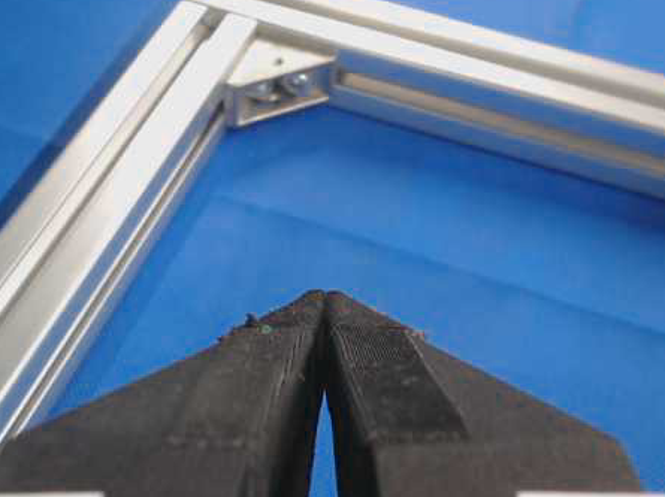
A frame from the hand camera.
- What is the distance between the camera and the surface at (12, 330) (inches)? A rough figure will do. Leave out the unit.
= 9
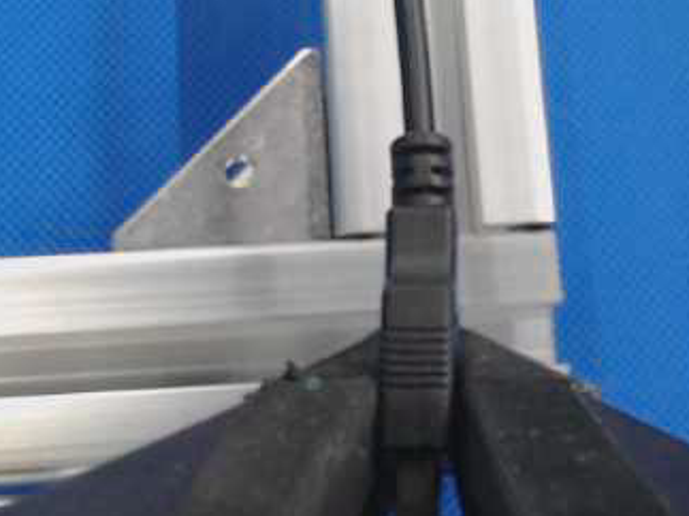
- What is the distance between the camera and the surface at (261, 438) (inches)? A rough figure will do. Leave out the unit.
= 4
